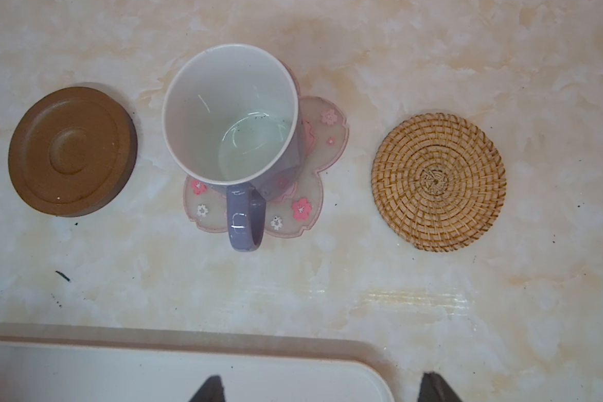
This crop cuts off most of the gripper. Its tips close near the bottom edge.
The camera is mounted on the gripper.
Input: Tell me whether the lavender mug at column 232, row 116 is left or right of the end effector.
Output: From what I can see, left.
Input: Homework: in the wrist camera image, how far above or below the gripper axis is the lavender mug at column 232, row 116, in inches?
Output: It's 0.7 in up.
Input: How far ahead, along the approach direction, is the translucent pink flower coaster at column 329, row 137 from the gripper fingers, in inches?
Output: The translucent pink flower coaster at column 329, row 137: 9.1 in.
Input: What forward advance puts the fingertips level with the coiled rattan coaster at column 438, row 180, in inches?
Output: 8.0 in along the approach axis.
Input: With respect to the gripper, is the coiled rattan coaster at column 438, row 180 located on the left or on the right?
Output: It's right for the coiled rattan coaster at column 438, row 180.
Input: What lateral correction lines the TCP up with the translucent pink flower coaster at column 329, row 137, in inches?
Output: Something like 0.3 in to the right.
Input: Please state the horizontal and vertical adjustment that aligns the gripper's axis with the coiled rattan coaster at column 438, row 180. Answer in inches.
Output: Shift 3.8 in to the right and 1.0 in down.
